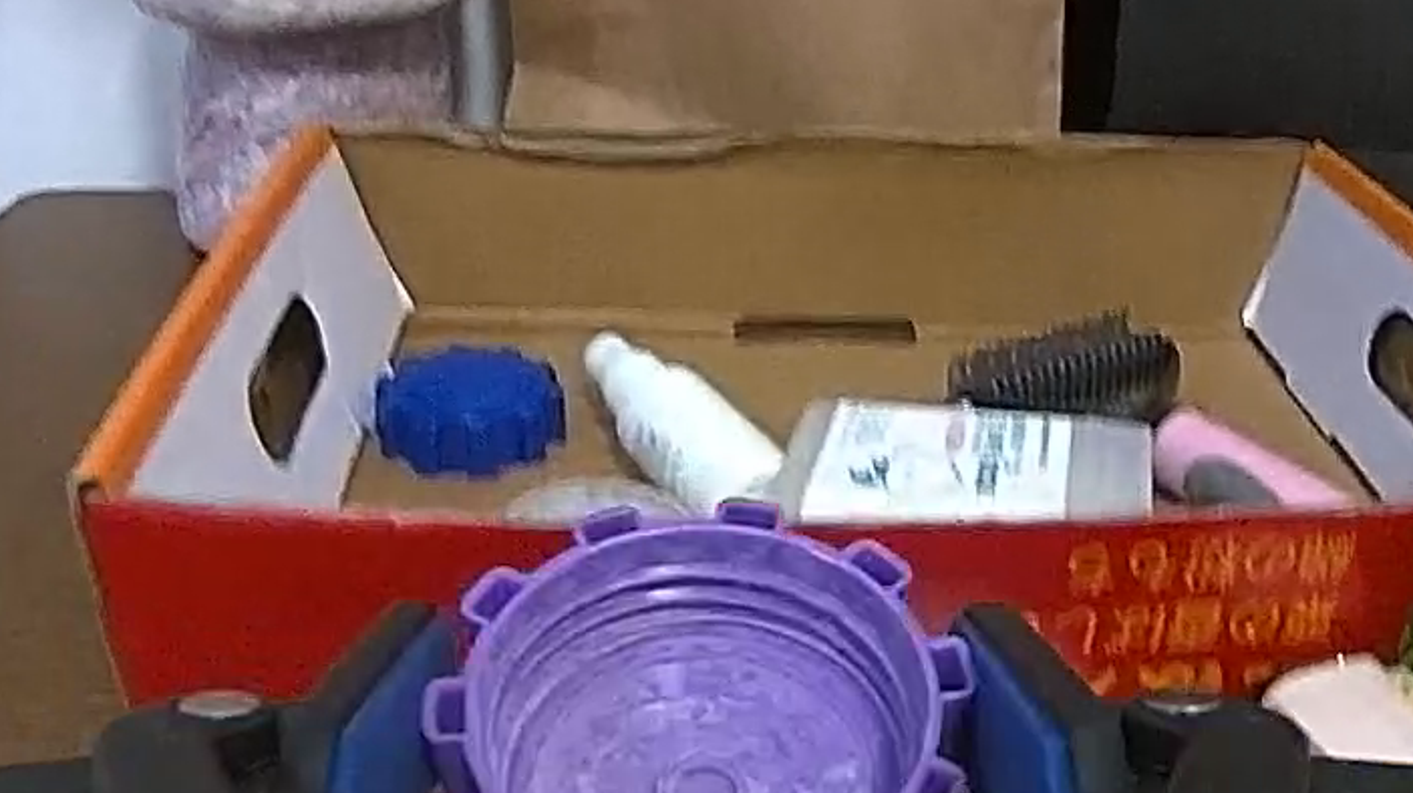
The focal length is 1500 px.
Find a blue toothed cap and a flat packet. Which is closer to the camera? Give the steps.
Blue toothed cap: pixel (467, 413), depth ≈ 39.9 cm
Flat packet: pixel (969, 467), depth ≈ 32.4 cm
Comparison: 32.4 < 39.9
Answer: flat packet
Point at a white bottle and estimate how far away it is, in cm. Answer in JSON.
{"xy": [673, 429], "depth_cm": 37.9}
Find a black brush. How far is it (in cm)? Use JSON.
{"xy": [1067, 367], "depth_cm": 42.5}
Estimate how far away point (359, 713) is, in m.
0.12
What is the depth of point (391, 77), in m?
0.52
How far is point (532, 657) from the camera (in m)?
0.14
